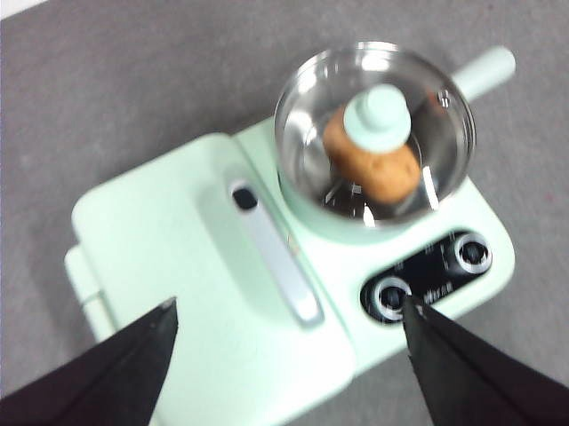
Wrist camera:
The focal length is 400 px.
- Which one is closer up, the appliance at (223, 294) or pixel (551, 158)?
- The appliance at (223, 294) is closer.
- Which one is closer up, pixel (395, 256) or pixel (258, 94)?
- Pixel (395, 256) is closer.
- Which one is closer up, pixel (252, 193) or pixel (70, 131)?
- Pixel (252, 193) is closer.
